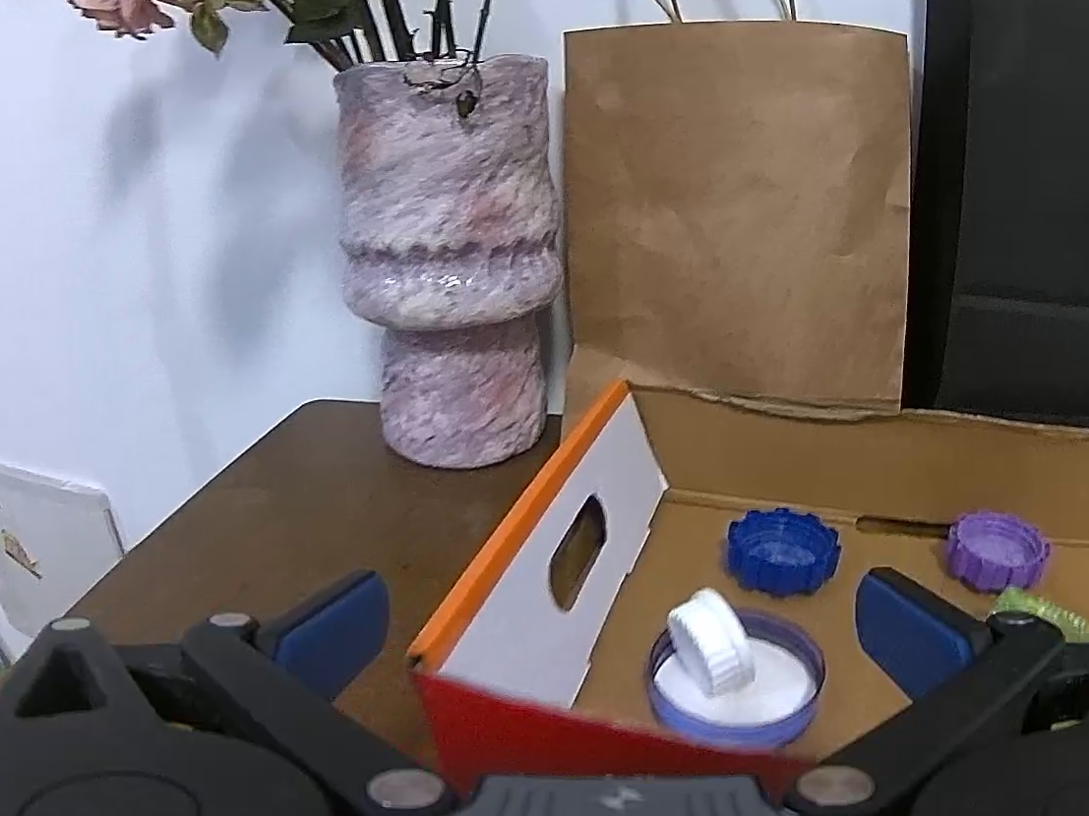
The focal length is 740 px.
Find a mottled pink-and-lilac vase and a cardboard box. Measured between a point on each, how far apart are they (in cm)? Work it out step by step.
Mottled pink-and-lilac vase: at (450, 205), depth ≈ 37.0 cm
Cardboard box: at (499, 663), depth ≈ 22.7 cm
Difference across the image ≈ 19.4 cm
Depth difference = 37.0 - 22.7 = 14.3 cm
Total distance = √(difference across the image² + depth difference²) = √(19.4² + 14.3²) = 24.1 cm
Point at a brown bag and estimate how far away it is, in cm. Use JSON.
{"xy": [734, 161], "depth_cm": 40.0}
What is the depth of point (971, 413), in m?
0.38
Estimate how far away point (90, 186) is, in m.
0.54
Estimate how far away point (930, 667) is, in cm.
10.5
